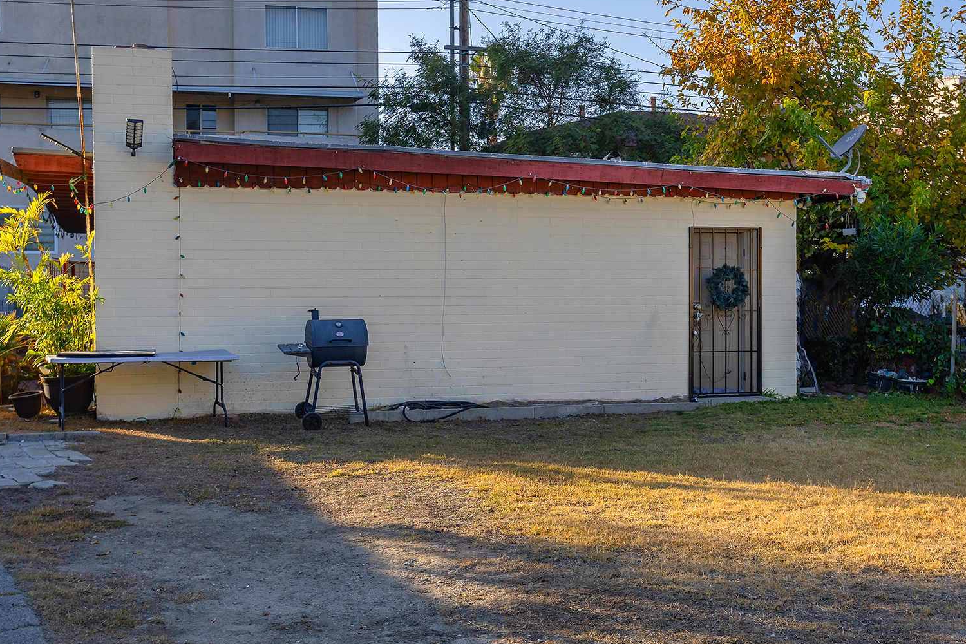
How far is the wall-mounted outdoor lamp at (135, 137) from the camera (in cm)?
969.5
